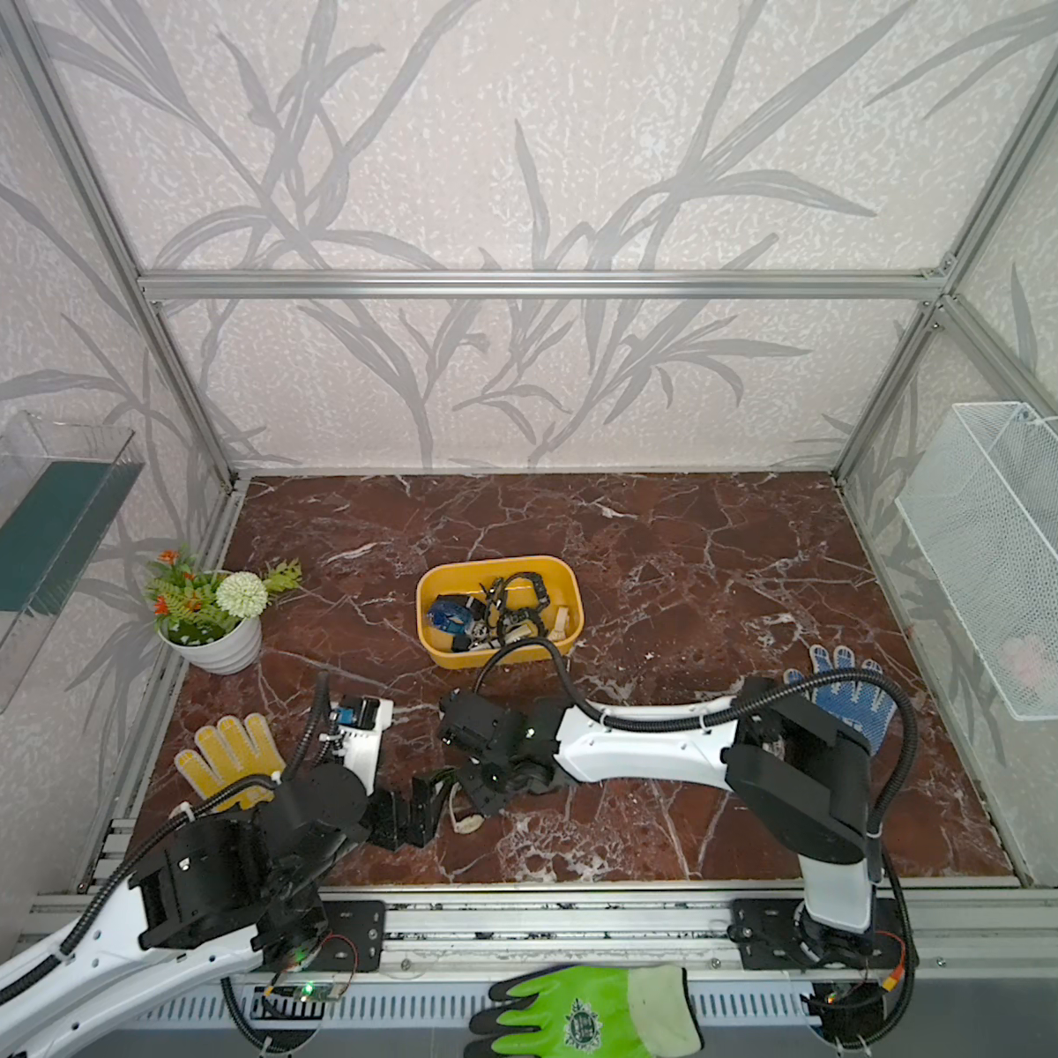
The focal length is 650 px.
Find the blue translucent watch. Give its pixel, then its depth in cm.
(453, 614), 97.4 cm
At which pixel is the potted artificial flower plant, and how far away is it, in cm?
(213, 623), 90.1 cm
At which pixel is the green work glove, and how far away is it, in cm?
(534, 1011), 69.2 cm
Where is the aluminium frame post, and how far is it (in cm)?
(40, 74), 74.7 cm
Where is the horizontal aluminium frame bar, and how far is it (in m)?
(155, 285), 0.947 m
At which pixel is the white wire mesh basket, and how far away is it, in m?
(1042, 608), 0.799 m
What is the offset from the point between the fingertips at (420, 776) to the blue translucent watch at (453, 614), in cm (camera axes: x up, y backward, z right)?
15.1, -24.5, 1.6
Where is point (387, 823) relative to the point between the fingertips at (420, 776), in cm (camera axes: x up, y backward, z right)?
-0.6, 10.4, -1.8
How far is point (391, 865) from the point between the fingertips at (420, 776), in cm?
16.6
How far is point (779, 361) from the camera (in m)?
1.097
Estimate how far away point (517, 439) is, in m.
1.219
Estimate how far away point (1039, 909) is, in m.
0.783
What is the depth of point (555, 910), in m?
0.783
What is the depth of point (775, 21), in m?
0.742
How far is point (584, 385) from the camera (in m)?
1.136
